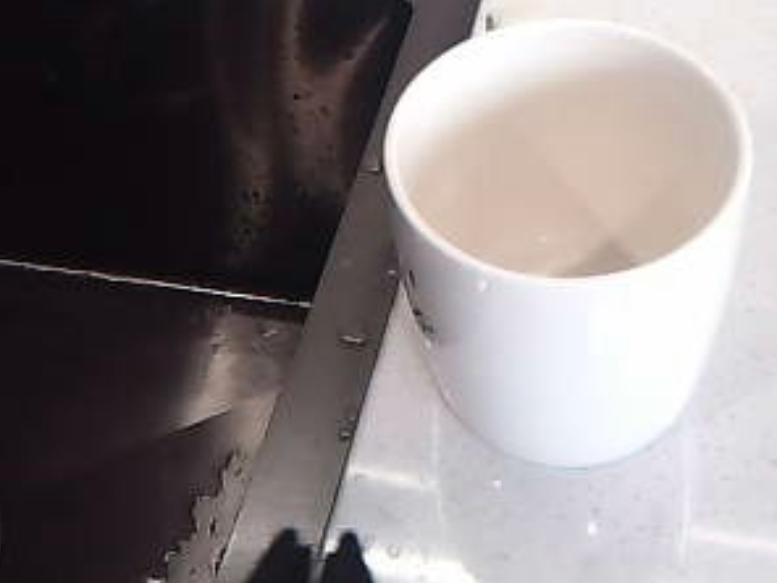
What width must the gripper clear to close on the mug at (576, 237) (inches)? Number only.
3.1
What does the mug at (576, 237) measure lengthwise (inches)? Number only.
4.6
